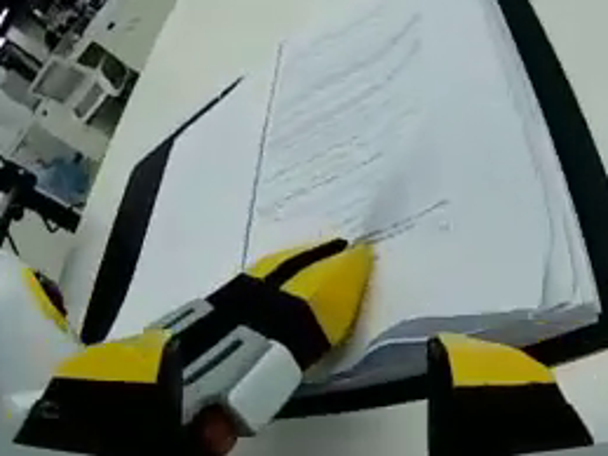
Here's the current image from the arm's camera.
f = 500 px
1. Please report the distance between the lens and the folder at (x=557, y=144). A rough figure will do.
About 18 cm
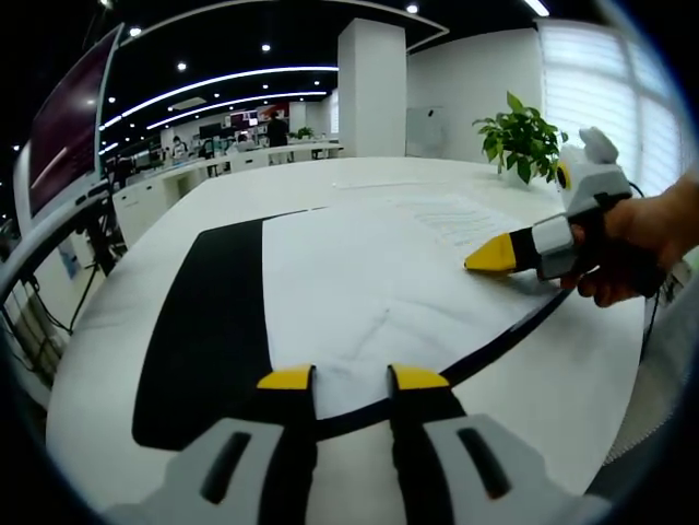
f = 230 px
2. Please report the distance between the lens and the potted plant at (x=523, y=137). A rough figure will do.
About 56 cm
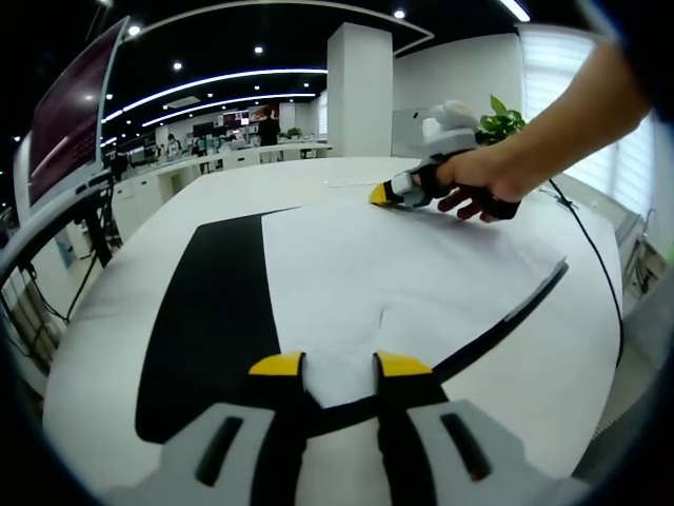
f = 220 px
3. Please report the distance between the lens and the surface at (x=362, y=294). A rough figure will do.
About 17 cm
